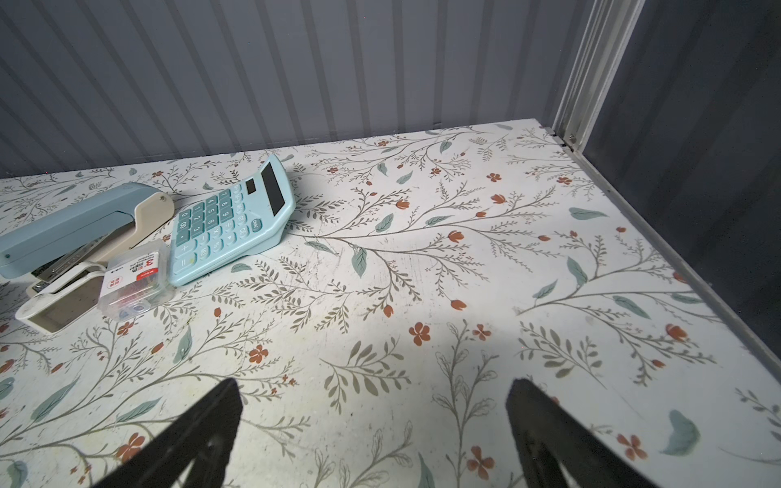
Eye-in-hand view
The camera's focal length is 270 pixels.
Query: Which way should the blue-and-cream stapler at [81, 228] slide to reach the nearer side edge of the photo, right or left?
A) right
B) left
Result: B
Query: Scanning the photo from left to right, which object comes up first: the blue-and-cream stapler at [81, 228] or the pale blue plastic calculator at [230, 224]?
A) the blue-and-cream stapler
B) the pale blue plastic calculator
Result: A
